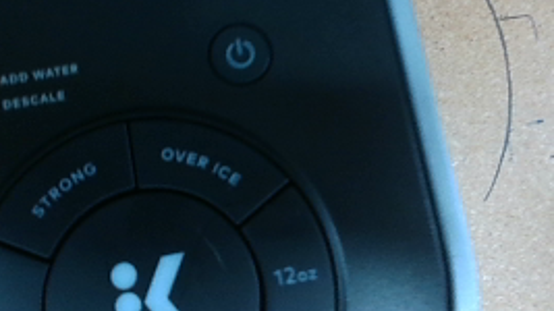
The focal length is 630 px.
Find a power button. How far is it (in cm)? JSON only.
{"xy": [239, 50], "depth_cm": 12.3}
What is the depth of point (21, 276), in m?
0.11
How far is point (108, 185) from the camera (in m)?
0.12
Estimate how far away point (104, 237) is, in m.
0.12
